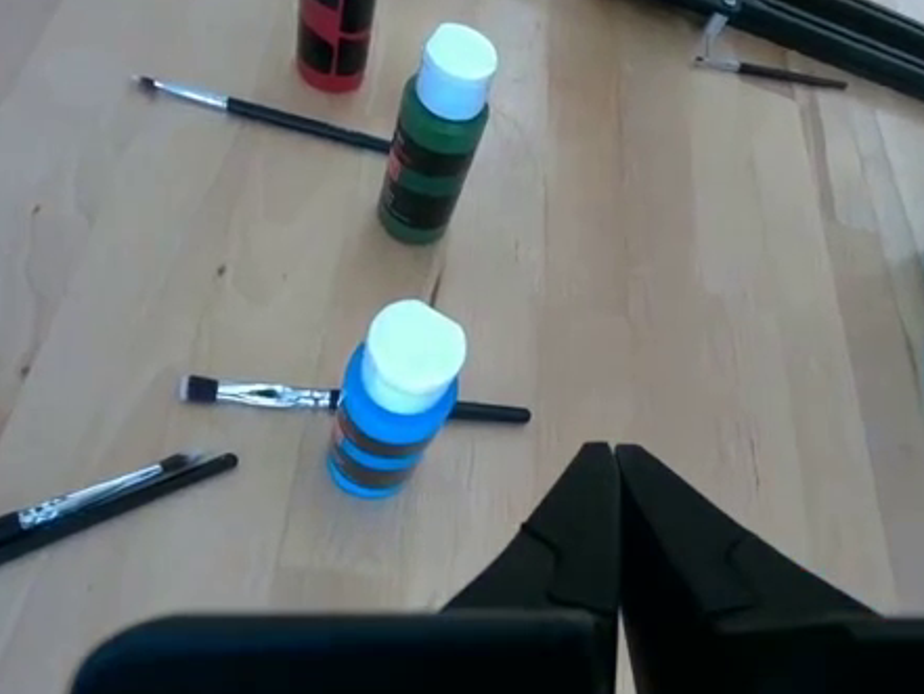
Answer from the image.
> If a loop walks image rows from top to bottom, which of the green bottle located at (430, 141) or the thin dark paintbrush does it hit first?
The green bottle
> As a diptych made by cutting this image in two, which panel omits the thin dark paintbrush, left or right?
Right
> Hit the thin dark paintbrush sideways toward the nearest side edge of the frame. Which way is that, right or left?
Left
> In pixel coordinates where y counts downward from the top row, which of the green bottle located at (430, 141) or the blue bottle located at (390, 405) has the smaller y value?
The green bottle
